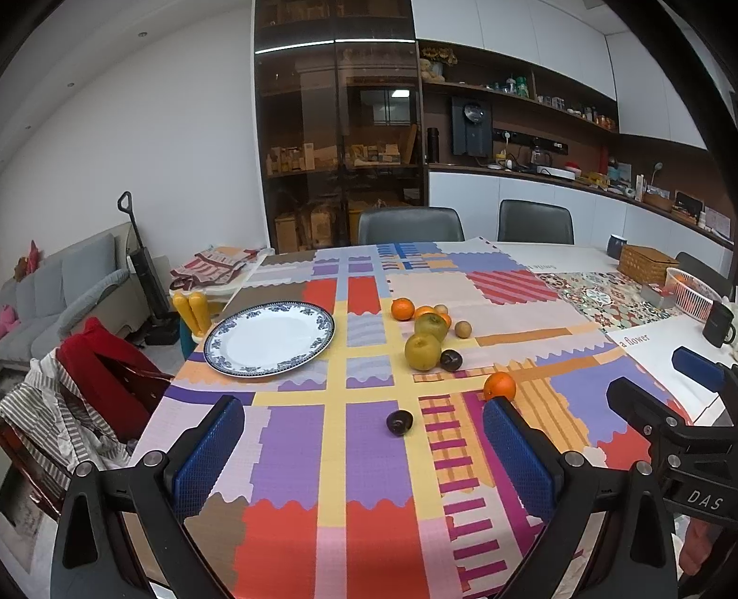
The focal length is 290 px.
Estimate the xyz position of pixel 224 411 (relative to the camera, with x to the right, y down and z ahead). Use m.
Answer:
(-0.053, 0.040, 0.090)

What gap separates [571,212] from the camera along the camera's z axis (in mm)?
1399

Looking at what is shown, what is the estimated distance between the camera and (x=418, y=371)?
1.221ft

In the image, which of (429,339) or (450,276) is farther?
(450,276)

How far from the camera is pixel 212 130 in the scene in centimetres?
142.9

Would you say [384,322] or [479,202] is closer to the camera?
[384,322]

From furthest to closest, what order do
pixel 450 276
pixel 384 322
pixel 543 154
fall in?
1. pixel 543 154
2. pixel 450 276
3. pixel 384 322

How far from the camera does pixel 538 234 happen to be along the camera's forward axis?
3.457 ft

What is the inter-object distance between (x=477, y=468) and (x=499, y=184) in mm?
1457

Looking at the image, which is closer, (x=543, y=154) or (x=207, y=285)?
(x=207, y=285)

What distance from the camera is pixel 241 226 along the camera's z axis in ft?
5.696

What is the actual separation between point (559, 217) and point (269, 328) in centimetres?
122.0

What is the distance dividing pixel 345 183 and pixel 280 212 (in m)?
0.401

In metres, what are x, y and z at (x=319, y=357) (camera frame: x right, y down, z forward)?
(-0.072, 0.083, 0.408)

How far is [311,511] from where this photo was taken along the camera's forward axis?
0.204 metres

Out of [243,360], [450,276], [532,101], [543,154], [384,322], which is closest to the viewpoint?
[243,360]

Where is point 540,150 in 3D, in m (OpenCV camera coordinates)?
(1.162, -1.030, 1.525)

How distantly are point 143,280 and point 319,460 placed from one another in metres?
2.021

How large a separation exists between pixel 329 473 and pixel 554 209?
129.2 cm

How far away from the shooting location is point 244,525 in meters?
0.182

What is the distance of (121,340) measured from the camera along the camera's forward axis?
421mm

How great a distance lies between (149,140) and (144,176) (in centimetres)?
27.4

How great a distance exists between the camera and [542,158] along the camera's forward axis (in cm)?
153.2
